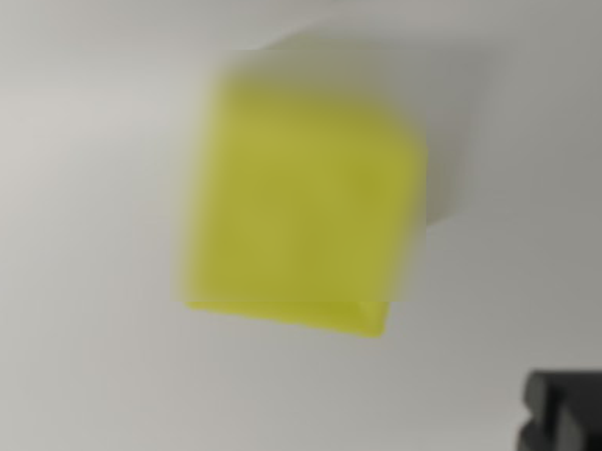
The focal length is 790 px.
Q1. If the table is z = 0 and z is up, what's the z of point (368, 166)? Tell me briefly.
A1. Its height is 4.9 cm.

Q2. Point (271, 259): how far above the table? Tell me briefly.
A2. It's 5.0 cm up.

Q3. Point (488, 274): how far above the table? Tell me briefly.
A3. It's 0.0 cm up.

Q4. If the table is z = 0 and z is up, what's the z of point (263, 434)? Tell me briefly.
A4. It's 0.0 cm up.

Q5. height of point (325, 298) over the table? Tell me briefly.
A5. It's 5.0 cm up.

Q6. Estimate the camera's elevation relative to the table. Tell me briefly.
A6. It's 24.0 cm up.

